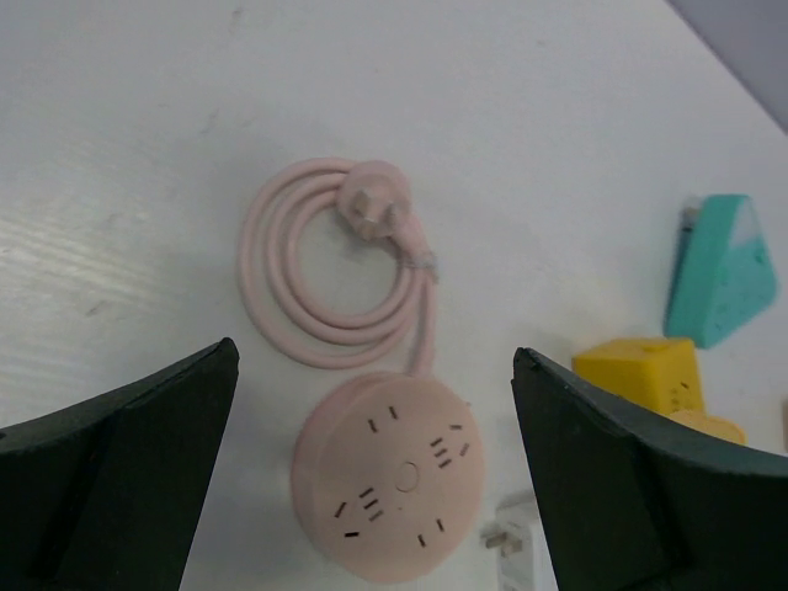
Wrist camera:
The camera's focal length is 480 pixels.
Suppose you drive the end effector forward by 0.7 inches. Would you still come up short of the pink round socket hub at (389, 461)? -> nope
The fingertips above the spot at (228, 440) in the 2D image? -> yep
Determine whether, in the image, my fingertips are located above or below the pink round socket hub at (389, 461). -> above
